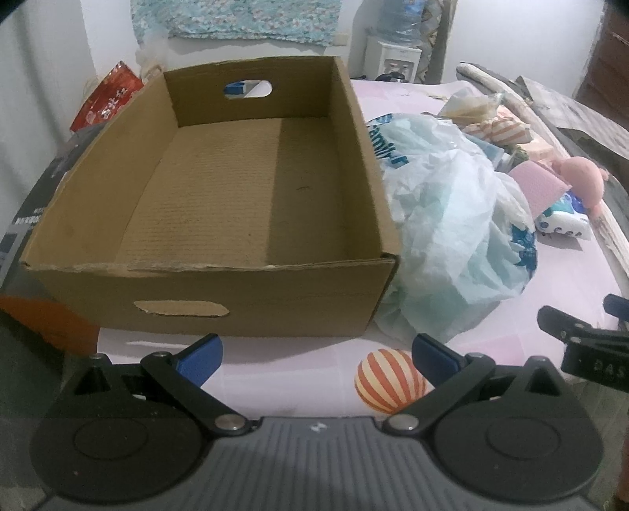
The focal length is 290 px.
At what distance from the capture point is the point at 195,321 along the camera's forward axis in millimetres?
213

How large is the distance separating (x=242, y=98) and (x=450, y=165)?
13.56 inches

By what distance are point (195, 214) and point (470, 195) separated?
28.7 centimetres

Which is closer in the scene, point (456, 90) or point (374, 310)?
point (374, 310)

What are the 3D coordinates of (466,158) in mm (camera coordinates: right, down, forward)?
(138, -100, 233)

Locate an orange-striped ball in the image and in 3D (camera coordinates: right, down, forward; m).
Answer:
[389, 383], at (0.059, 0.096, 0.222)

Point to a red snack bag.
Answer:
[106, 102]

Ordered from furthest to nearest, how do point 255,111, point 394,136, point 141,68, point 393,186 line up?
point 141,68, point 255,111, point 394,136, point 393,186

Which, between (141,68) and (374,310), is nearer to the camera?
(374,310)

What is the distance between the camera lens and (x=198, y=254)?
28.9cm

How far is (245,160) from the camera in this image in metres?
0.370

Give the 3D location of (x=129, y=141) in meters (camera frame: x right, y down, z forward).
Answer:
(-0.241, -0.161, 0.296)

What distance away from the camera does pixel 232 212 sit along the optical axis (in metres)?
0.320

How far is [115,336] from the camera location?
237 millimetres

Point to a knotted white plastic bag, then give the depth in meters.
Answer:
[452, 236], 0.195 meters

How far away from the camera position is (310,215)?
0.320 m

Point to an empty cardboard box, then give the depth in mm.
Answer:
(205, 291), 168 mm

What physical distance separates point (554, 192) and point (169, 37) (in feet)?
6.246

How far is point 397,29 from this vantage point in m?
1.193

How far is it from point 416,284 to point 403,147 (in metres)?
0.139

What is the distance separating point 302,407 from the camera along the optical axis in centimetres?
21.1
